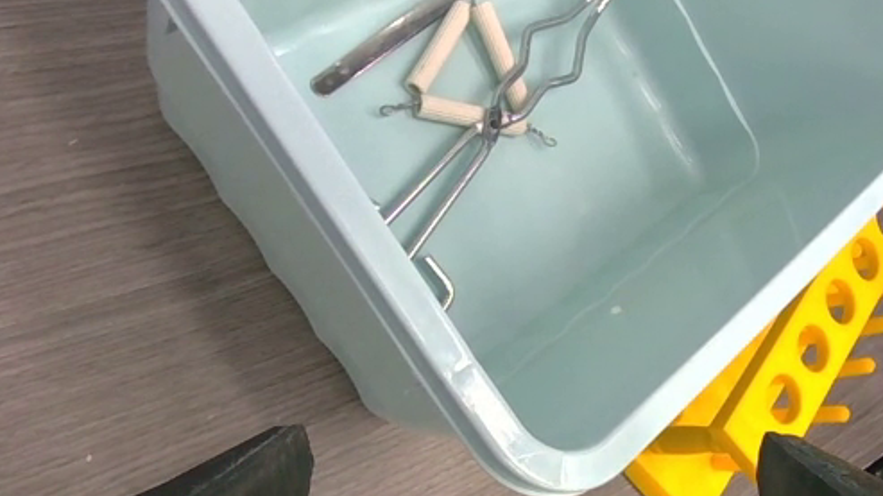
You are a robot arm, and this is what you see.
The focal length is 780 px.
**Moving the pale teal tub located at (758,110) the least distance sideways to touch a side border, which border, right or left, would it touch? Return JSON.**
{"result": "right"}

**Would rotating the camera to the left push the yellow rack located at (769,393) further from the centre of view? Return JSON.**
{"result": "yes"}

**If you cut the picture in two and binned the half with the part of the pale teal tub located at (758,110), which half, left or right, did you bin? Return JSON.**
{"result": "right"}

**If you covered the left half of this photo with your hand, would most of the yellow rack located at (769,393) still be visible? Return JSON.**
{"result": "yes"}

